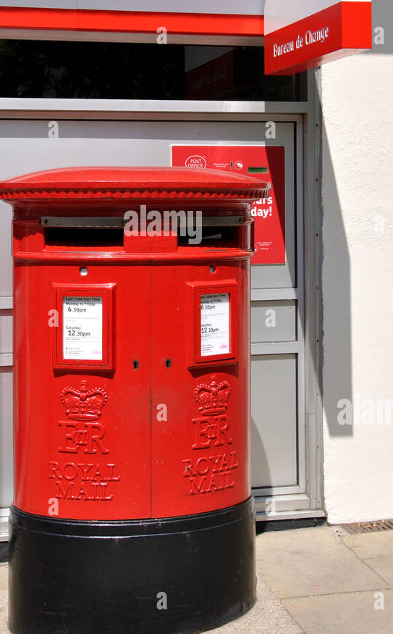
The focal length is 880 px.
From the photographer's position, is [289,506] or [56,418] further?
[289,506]

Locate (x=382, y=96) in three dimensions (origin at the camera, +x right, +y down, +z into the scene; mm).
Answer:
(1094, -1293, 5150)

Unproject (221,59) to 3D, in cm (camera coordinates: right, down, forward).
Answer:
(15, -150, 506)

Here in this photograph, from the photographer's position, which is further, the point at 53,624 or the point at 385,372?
the point at 385,372

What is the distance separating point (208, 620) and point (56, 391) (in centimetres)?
121

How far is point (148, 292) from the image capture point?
371cm

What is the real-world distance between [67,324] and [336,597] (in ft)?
6.37

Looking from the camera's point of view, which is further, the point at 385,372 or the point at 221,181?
the point at 385,372

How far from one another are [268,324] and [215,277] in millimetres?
1462

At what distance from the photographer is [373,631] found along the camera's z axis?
4.08m

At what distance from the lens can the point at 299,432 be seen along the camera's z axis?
17.5ft

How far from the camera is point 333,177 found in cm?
515

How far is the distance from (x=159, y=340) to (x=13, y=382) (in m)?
0.79

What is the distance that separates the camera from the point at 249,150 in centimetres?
512

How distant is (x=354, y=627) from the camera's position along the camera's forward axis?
162 inches

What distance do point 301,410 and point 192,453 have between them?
161cm

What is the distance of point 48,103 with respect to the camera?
15.5 feet

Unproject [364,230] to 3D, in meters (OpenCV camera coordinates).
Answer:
(0.99, -0.51, 5.21)

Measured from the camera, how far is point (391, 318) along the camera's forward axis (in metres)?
5.31

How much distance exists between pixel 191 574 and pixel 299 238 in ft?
7.17

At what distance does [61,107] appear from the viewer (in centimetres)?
474
